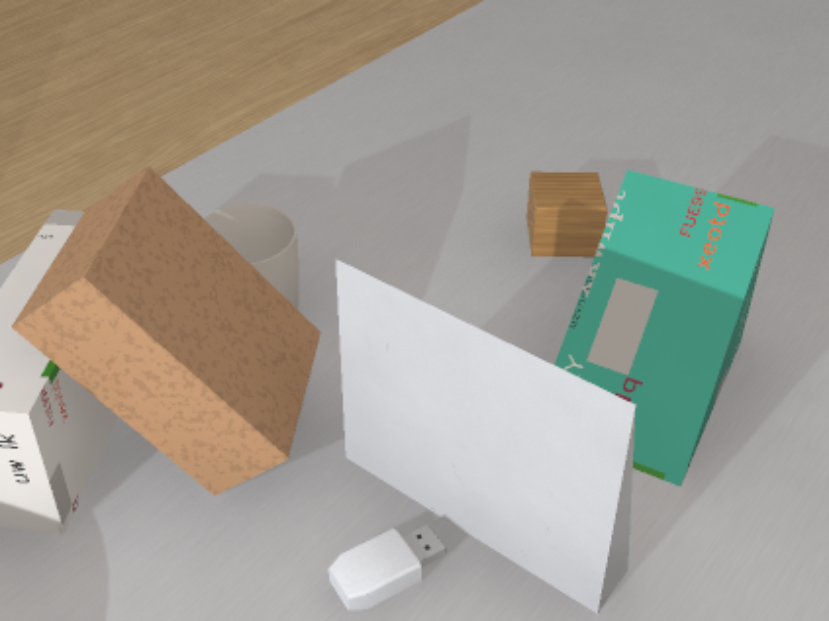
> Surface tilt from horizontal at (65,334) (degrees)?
90
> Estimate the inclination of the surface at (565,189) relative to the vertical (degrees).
90
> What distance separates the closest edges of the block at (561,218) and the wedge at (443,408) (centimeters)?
13.6
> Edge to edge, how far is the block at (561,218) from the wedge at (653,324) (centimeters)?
3.2
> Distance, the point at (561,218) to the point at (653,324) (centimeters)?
9.5
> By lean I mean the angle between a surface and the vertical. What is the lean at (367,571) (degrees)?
90
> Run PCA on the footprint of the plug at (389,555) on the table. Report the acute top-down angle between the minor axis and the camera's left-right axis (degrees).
58
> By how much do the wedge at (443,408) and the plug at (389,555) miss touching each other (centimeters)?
1.0
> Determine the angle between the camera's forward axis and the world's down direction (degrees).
50
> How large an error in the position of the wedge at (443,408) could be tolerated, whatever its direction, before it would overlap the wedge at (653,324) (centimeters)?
3.6
